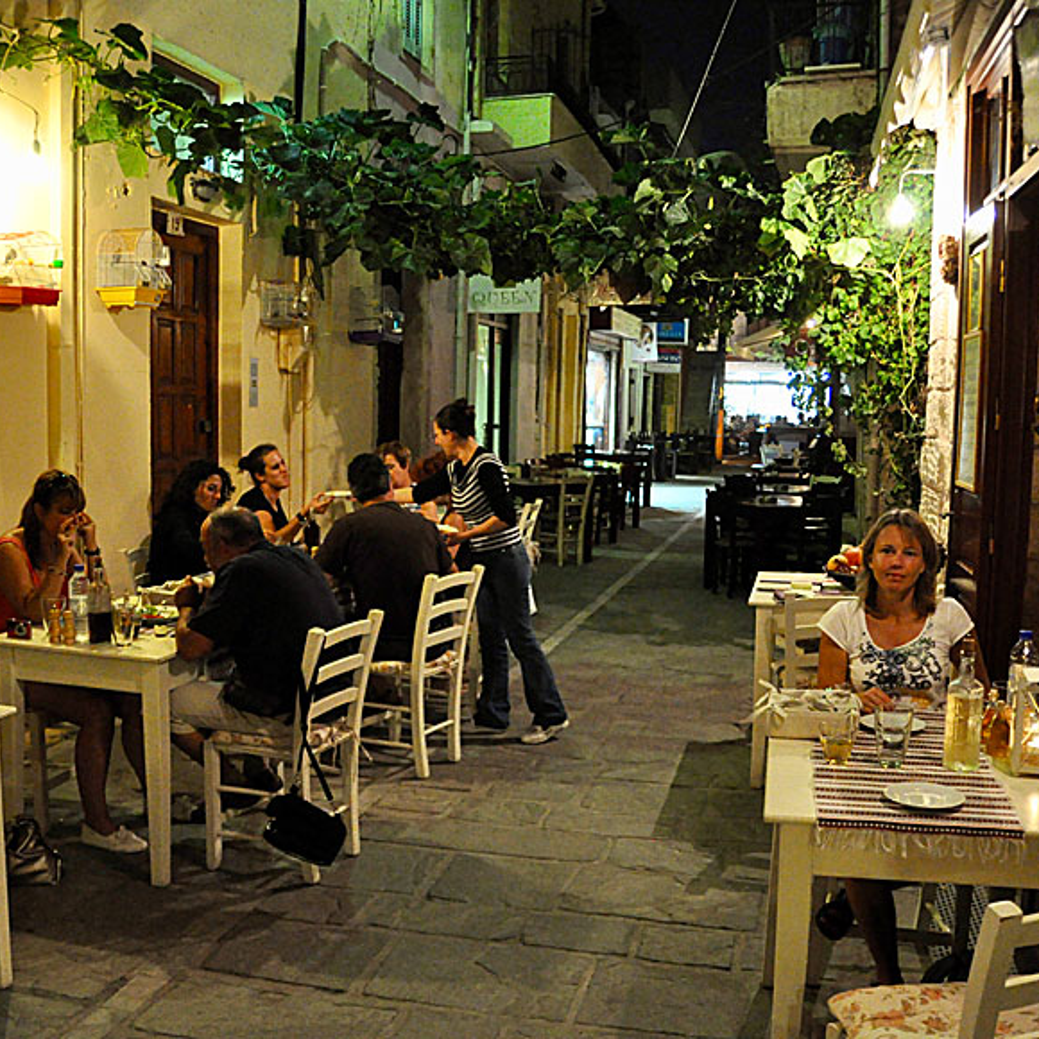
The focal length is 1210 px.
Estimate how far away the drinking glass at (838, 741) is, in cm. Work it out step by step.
Edges: (838, 713), (838, 764)
Physical span ≈ 13.6 cm
Apparent span = 764 - 713 = 51 px
Distance = focal length × physical span / apparent span = 1210 × 13.6 / 51 = 322.7 cm
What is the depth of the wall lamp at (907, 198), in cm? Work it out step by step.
Edges: (920, 168), (896, 228)
Physical span ≈ 37.7 cm
Apparent span = √((920 - 896)² + (228 - 168)²) = 65 px
Distance = focal length × physical span / apparent span = 1210 × 37.7 / 65 = 701.8 cm
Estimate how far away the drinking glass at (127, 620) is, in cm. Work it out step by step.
Edges: (126, 595), (128, 644)
Physical span ≈ 19.6 cm
Apparent span = √((128 - 126)² + (644 - 595)²) = 49 px
Distance = focal length × physical span / apparent span = 1210 × 19.6 / 49 = 484.0 cm
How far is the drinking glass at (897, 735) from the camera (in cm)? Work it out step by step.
Edges: (893, 704), (898, 767)
Physical span ≈ 16.9 cm
Apparent span = √((898 - 893)² + (767 - 704)²) = 63 px
Distance = focal length × physical span / apparent span = 1210 × 16.9 / 63 = 324.6 cm
